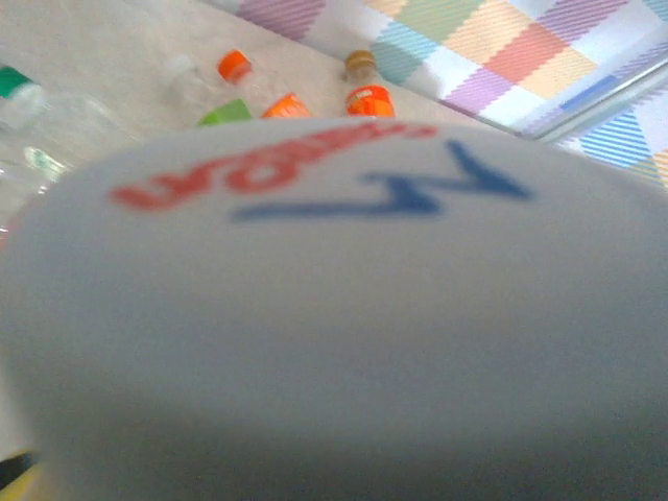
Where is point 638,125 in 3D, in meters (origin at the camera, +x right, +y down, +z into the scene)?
(0.510, -0.208, 0.667)

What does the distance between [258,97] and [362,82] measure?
0.607ft

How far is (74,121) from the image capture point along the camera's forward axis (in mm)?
336

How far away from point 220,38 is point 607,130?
65.6cm

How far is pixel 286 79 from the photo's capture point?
1.601 feet

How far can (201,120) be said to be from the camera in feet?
1.14

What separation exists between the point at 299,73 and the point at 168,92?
17.3 cm

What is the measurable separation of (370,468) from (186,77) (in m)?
0.37

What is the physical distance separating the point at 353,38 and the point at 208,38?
7.61 inches

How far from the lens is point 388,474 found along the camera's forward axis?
0.06m

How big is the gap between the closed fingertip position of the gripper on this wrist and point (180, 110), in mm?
376

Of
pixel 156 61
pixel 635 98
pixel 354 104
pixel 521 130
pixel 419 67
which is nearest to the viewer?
pixel 156 61

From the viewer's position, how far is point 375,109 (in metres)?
0.47

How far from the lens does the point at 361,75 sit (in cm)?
52.5

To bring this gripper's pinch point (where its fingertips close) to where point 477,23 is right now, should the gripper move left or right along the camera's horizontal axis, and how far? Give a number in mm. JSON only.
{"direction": "right", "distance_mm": 196}

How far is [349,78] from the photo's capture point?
0.53m

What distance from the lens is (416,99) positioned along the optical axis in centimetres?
62.5

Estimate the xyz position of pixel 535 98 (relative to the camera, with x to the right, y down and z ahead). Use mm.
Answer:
(354, -261, 691)

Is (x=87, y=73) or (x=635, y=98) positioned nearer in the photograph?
(x=87, y=73)

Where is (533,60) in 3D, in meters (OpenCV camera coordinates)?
(0.307, -0.287, 0.606)

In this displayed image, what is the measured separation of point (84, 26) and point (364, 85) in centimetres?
31.3

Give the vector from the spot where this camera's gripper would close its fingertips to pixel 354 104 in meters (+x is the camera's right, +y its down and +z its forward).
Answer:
(0.030, -0.208, 0.389)

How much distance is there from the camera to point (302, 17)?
1.635 ft

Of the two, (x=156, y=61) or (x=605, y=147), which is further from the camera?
(x=605, y=147)

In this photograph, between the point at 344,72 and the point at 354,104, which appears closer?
the point at 354,104

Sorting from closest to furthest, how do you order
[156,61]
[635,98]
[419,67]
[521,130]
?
[156,61] → [419,67] → [635,98] → [521,130]
